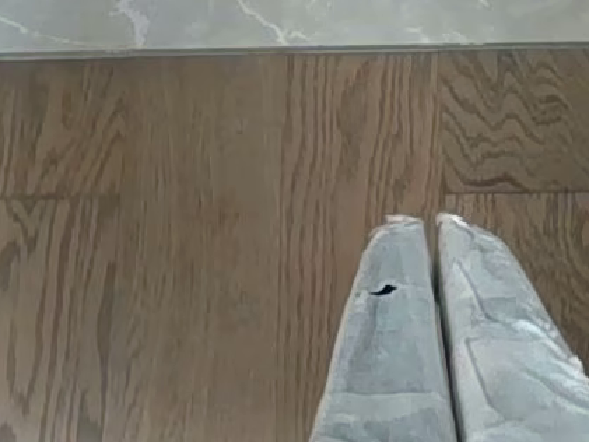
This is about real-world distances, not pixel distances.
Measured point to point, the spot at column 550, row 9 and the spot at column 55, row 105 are 43 cm apart.
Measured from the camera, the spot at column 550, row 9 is 78 cm away.
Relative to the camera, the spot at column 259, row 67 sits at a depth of 78 cm.
